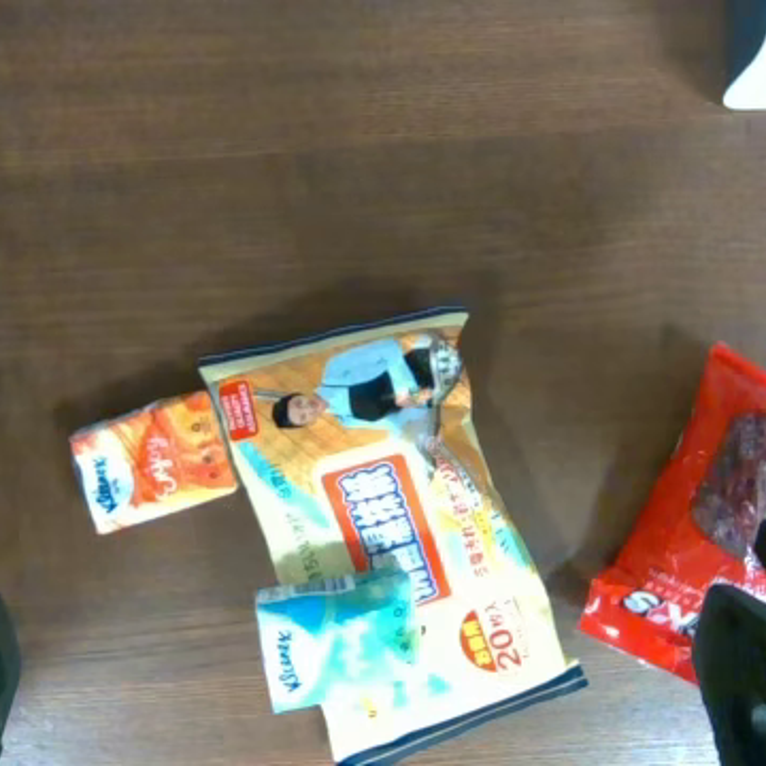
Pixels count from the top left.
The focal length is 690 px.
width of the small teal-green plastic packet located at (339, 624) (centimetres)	5.2
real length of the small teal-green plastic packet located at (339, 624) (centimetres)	7.3
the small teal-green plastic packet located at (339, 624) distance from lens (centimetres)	31.6
